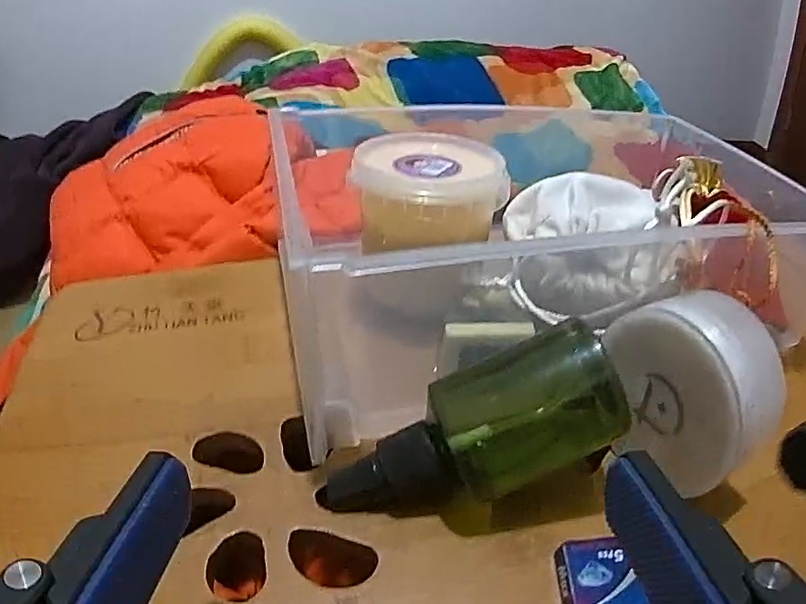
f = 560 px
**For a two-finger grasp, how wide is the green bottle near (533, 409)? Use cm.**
approximately 3.9 centimeters

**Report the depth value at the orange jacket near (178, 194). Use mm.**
approximately 356 millimeters

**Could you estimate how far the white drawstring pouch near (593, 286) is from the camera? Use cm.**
approximately 17.2 centimeters

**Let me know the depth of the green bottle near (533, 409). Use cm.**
approximately 15.1 centimeters

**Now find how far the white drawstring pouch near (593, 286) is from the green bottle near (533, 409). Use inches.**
approximately 1.9 inches

